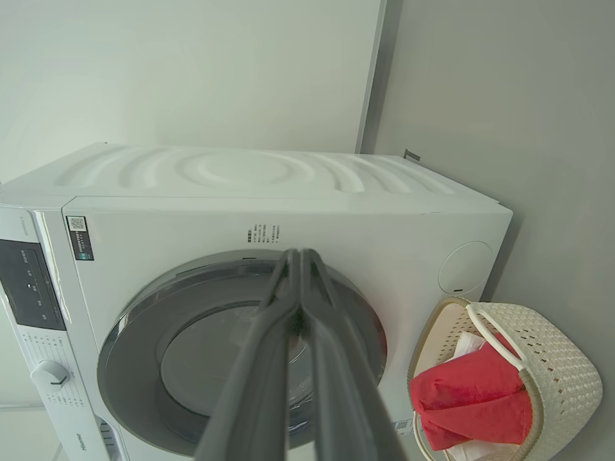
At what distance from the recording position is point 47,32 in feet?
2.075

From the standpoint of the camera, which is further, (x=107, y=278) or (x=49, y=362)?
(x=49, y=362)

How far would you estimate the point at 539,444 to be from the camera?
0.297 metres

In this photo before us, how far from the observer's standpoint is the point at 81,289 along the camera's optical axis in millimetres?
316

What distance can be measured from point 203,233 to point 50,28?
728mm

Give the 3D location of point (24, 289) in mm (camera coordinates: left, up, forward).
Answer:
(310, -65, 319)

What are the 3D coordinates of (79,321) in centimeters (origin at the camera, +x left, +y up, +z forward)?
(25.9, -10.3, 33.8)

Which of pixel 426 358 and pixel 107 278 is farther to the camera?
pixel 426 358

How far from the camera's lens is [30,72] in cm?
65.4

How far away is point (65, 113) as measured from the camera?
0.713 metres

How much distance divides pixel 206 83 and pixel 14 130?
480mm

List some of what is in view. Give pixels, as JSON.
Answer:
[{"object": "door", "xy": [135, 358]}]

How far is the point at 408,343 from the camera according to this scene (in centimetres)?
45.1

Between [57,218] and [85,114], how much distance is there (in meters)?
0.599

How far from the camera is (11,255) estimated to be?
30.3 cm

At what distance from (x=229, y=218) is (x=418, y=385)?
0.333 meters

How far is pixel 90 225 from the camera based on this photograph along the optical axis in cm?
29.8
